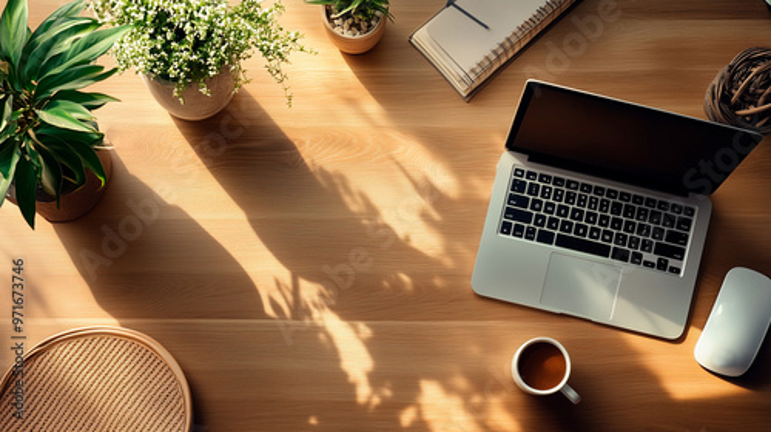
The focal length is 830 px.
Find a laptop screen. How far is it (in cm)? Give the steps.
Pixel: (626, 139)
Opposite edges: (515, 118), (740, 161)
Span in pixels = sqrt((740 - 515)^2 + (161 - 118)^2) = 229 px
Physical span: about 30.4 cm
Distance from the camera = focal length * physical span / span in pixels = 830 * 30.4 / 229 = 110.2 cm
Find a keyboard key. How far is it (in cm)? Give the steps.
Pixel: (583, 246)
Opposite edges: (557, 239), (609, 252)
Span in pixels = sqrt((609 - 557)^2 + (252 - 239)^2) = 54 px
Physical span: about 7.6 cm
Distance from the camera = focal length * physical span / span in pixels = 830 * 7.6 / 54 = 116.8 cm
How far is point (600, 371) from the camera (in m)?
1.158
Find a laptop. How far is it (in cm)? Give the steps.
Pixel: (605, 207)
Opposite edges: (475, 290), (731, 127)
Span in pixels = sqrt((731 - 475)^2 + (290 - 127)^2) = 303 px
Physical span: about 42.6 cm
Distance from the camera = focal length * physical span / span in pixels = 830 * 42.6 / 303 = 116.7 cm
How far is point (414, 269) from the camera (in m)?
1.185
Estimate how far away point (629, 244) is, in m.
1.172
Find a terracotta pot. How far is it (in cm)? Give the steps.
Pixel: (76, 196)
Opposite edges: (37, 213), (111, 173)
Span in pixels = sqrt((111 - 37)^2 + (213 - 173)^2) = 84 px
Physical span: about 11.6 cm
Distance from the camera = focal length * physical span / span in pixels = 830 * 11.6 / 84 = 114.6 cm
